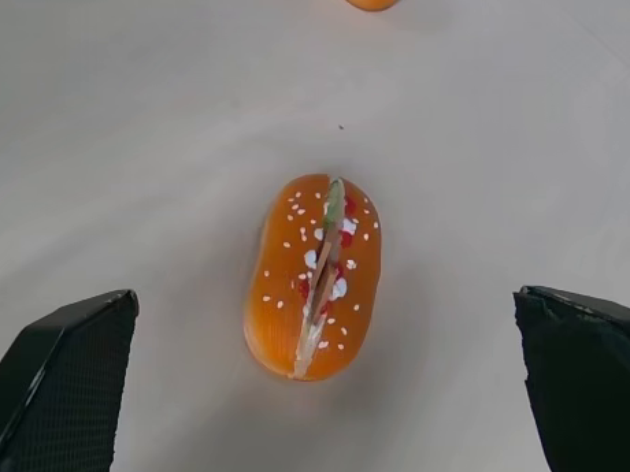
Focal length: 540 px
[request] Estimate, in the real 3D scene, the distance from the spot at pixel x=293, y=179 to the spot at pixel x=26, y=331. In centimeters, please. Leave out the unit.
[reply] 14.5
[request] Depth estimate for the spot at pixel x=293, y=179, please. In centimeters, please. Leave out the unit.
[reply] 20.8
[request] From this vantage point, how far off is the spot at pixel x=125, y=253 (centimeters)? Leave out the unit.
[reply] 19.1
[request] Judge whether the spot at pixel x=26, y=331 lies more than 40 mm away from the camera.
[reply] Yes.
